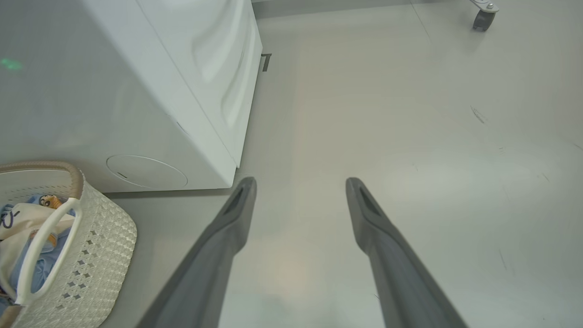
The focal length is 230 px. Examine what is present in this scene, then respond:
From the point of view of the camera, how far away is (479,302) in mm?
277

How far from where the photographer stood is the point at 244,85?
1.578 feet

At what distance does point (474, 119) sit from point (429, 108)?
83 millimetres

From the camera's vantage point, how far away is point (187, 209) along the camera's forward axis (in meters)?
0.401

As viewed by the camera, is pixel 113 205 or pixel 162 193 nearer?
pixel 113 205

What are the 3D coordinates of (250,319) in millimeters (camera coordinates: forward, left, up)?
(293, 55, -209)

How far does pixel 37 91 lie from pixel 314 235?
0.363 metres

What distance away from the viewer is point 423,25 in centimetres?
66.3

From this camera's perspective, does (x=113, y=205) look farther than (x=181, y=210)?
No

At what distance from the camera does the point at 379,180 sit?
39.6 cm

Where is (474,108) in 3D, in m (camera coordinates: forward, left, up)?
(0.467, -0.369, 0.113)

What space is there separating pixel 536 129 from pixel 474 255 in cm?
30.2

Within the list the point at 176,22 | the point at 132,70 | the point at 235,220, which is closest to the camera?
the point at 235,220

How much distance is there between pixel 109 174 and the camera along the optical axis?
0.341m

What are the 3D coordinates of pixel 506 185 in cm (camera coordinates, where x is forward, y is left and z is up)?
(36.6, -35.1, -3.4)

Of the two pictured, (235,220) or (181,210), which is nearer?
(235,220)

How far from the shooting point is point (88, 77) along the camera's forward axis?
0.206 m

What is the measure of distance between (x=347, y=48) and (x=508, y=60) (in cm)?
38.1

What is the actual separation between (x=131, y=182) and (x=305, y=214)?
11.22 inches

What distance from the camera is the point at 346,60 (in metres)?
0.605

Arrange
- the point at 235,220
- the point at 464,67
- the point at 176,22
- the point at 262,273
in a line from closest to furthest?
the point at 235,220 → the point at 176,22 → the point at 262,273 → the point at 464,67

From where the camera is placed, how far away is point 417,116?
0.472 m

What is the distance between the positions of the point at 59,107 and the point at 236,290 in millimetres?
301
